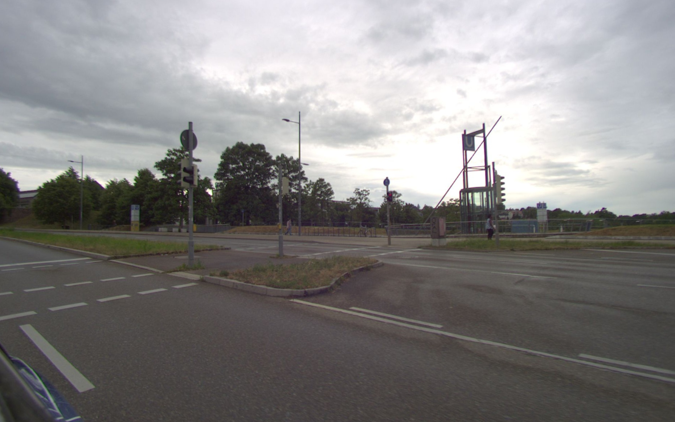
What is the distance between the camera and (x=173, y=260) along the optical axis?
45.8 ft

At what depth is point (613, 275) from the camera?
10.0 meters

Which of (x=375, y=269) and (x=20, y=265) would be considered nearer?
(x=375, y=269)

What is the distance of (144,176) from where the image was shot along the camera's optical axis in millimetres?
54405

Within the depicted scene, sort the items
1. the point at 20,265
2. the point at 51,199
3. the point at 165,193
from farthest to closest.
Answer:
the point at 51,199, the point at 165,193, the point at 20,265

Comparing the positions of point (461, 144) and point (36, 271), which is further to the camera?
point (461, 144)

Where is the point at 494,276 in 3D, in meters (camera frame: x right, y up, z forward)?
(4.17, -1.68, 9.69)

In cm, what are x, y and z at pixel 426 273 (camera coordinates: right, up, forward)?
(253, -171, 1031)

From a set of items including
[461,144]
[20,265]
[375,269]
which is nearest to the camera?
[375,269]

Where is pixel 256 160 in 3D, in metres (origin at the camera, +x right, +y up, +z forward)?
(-13.66, 8.28, 60.41)

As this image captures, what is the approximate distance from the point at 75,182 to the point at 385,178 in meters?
69.0

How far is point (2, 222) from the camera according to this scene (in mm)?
67248

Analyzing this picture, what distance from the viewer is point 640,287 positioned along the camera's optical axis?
7989mm

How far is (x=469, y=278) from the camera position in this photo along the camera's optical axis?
9385 millimetres

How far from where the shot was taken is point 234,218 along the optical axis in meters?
54.2

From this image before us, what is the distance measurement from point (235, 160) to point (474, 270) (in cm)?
5649

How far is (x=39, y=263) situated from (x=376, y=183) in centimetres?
1523

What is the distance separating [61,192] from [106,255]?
54224mm

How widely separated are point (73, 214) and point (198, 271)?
70456 millimetres

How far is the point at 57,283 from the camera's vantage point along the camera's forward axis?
29.3 ft

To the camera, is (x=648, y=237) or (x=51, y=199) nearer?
(x=648, y=237)

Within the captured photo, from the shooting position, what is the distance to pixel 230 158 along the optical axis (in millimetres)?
56788

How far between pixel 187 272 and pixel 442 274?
7131 mm
